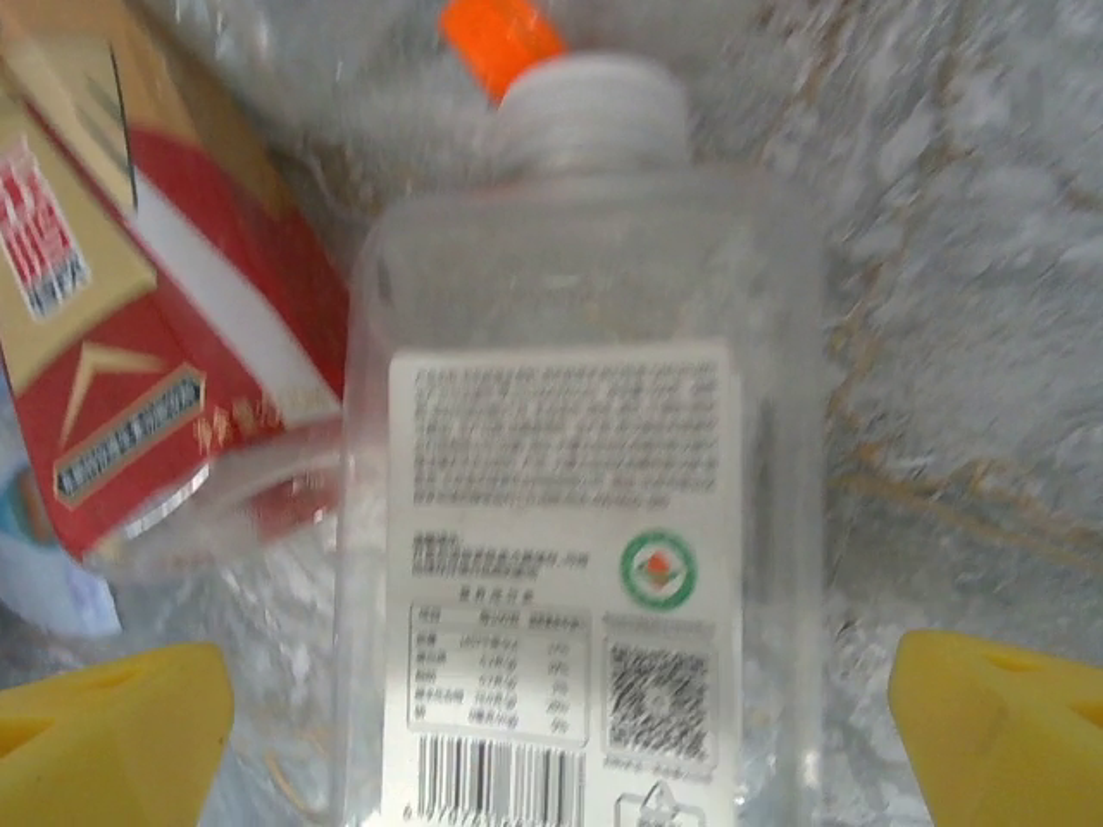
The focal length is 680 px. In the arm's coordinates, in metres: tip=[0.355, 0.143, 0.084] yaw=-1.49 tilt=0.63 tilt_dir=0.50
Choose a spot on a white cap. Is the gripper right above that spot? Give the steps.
White cap: at (579, 111)
Going straight down, the gripper lands at: (640, 598)
Error right in the image ~ -0.001 m
Error up in the image ~ 0.096 m
Image right, in the arm's axes = (cos(yaw), sin(yaw)) = (cos(-1.49), sin(-1.49)) = (0.081, -0.997)
Image up, in the arm's axes = (-sin(yaw), cos(yaw)) = (0.997, 0.081)
Move = error right * image right + error up * image up = -0.001 * (0.081, -0.997) + 0.096 * (0.997, 0.081) = (0.096, 0.009) m
Goal = tip + move = (0.355, 0.143) + (0.096, 0.009) = (0.451, 0.152) m
Length of the move = sqrt(0.096**2 + 0.009**2) = 0.096 m
Lined up (within 0.02 m)? 0.096 >= 0.02, so no
